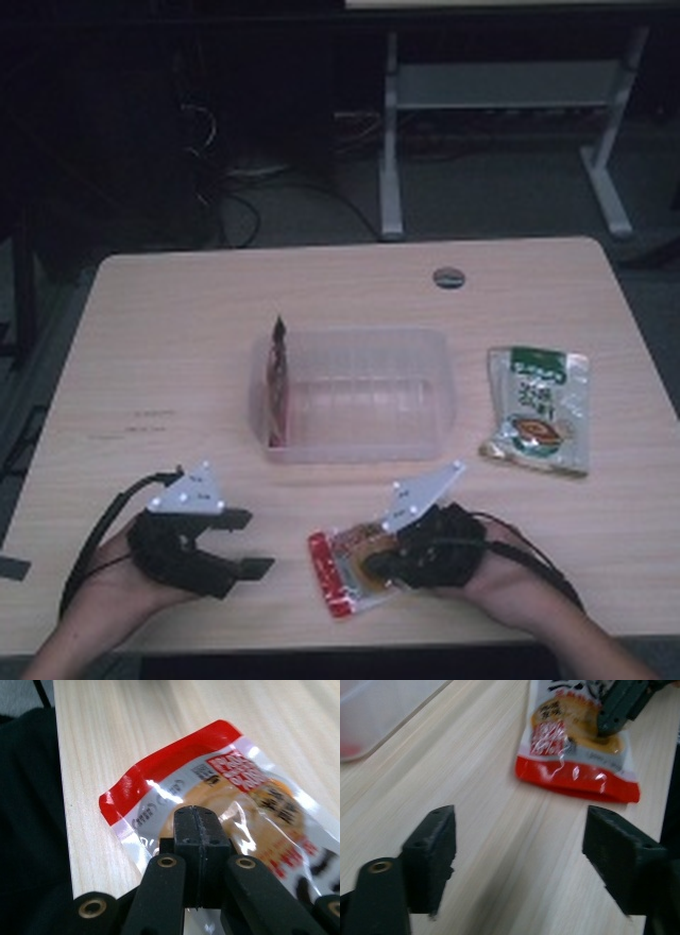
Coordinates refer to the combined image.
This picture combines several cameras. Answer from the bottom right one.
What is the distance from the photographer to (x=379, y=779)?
0.496 feet

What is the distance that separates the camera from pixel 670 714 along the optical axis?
0.767 feet

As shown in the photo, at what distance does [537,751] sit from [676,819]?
0.20 meters

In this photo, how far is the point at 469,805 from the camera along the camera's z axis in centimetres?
15.5

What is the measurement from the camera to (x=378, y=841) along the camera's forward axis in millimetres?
134

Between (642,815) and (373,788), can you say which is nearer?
(373,788)

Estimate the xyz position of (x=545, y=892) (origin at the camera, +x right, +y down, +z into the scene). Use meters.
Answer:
(0.021, 0.051, 0.138)

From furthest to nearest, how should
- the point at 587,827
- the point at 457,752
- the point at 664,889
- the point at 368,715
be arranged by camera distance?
the point at 457,752 → the point at 368,715 → the point at 587,827 → the point at 664,889

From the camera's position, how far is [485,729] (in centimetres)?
18.6

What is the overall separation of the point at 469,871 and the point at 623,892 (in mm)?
86

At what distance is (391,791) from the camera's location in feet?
0.49

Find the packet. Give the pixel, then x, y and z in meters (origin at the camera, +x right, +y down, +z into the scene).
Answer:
(573, 749), at (0.046, -0.042, 0.169)

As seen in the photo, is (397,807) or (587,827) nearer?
(587,827)

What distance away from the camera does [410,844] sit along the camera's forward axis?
0.222 feet

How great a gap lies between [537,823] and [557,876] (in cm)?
3.6

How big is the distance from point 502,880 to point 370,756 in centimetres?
12.4

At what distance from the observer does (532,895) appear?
137 millimetres

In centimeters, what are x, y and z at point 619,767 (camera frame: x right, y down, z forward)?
(8.3, -3.0, 17.7)
